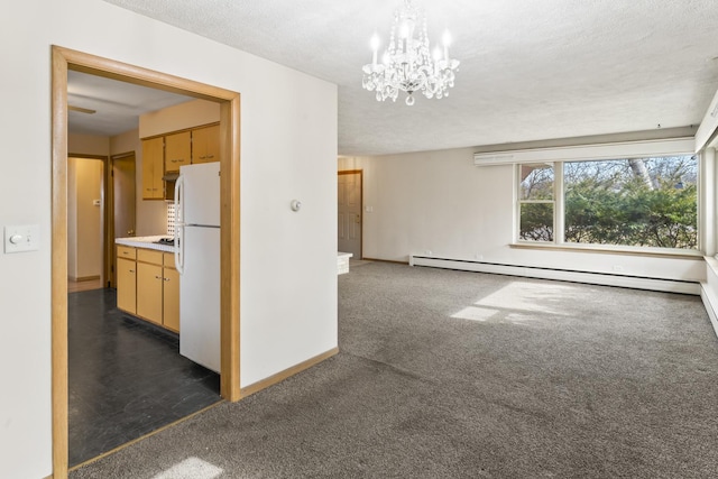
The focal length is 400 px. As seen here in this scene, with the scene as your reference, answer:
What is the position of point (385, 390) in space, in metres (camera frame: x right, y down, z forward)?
(0.18, 1.04, 2.72)

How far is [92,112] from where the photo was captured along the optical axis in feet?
14.9

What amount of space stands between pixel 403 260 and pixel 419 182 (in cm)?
173

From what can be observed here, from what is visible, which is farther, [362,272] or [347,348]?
[362,272]

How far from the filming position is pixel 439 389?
8.98 ft

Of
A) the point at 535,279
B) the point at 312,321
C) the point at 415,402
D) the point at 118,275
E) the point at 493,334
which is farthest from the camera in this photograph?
the point at 535,279

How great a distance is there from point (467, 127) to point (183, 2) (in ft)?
14.0

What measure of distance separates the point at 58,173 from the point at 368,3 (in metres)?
1.72

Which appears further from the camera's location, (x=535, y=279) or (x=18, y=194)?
(x=535, y=279)

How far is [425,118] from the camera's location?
16.5ft

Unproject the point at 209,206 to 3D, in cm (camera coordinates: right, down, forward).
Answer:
(-114, -25, 301)

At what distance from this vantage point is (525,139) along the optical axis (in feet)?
21.5

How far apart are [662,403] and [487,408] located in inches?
45.2

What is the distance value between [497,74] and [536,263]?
4.51 m

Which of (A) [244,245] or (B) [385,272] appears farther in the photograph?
(B) [385,272]

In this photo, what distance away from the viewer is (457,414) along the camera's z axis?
7.88 feet

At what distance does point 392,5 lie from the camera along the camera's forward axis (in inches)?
81.5

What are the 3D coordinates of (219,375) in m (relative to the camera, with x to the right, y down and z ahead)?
(-1.07, 1.04, 3.02)

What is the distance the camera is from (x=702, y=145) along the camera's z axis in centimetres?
481

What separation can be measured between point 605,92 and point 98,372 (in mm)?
5038

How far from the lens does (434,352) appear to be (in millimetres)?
3439

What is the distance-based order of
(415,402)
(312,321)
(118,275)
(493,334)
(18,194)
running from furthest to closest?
(118,275) > (493,334) > (312,321) > (415,402) > (18,194)

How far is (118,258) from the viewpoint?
4.58 metres
